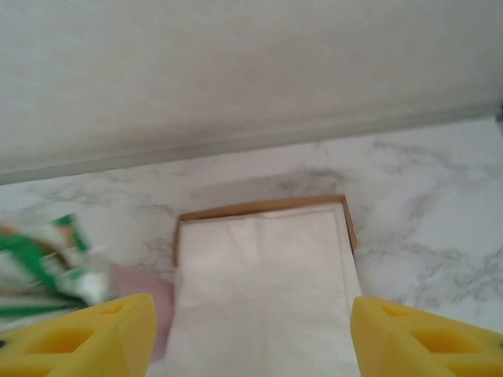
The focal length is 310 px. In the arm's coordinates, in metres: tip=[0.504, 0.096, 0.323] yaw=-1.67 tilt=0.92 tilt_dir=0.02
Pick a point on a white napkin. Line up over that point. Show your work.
White napkin: at (268, 286)
Spot straight below the gripper: (291, 332)
Offset right in the picture: about -0.024 m
Offset up in the picture: about 0.048 m
Picture right, in the arm's axes = (cos(yaw), sin(yaw)) = (cos(-1.67), sin(-1.67)) = (-0.099, -0.995)
Picture up, in the arm's axes = (-sin(yaw), cos(yaw)) = (0.995, -0.099)
Move = offset right * picture right + offset up * picture up = -0.024 * (-0.099, -0.995) + 0.048 * (0.995, -0.099) = (0.050, 0.019) m
Goal = tip + move = (0.504, 0.096) + (0.050, 0.019) = (0.554, 0.115) m
Length of the move = sqrt(0.050^2 + 0.019^2) = 0.053 m
Lined up before the move (within 0.02 m)? 0.053 >= 0.02, so no
